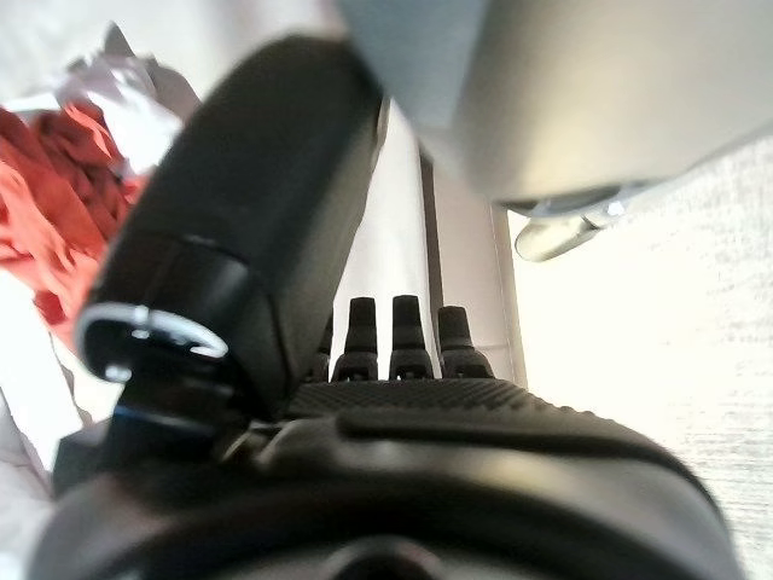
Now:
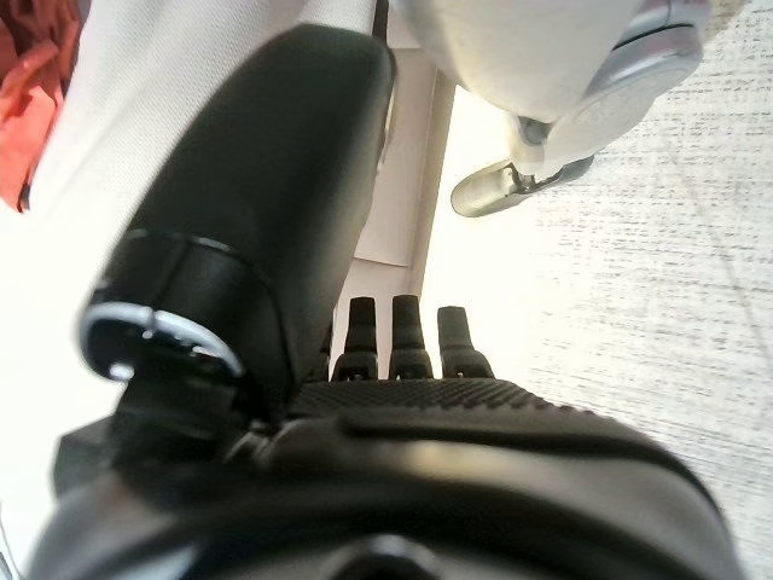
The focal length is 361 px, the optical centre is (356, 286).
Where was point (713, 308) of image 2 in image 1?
out of view
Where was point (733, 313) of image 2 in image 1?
out of view
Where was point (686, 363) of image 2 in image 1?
out of view
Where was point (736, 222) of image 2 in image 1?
out of view
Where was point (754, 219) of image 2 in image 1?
out of view
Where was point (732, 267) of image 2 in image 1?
out of view
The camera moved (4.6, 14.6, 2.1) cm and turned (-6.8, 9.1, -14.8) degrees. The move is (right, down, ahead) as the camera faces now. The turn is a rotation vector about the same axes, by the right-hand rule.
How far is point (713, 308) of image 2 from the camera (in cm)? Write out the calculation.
Same point in image 1: out of view, so can't triangulate
Depth: about 47.9 cm
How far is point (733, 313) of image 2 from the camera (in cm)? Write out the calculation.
Same point in image 1: out of view, so can't triangulate
Depth: about 47.2 cm
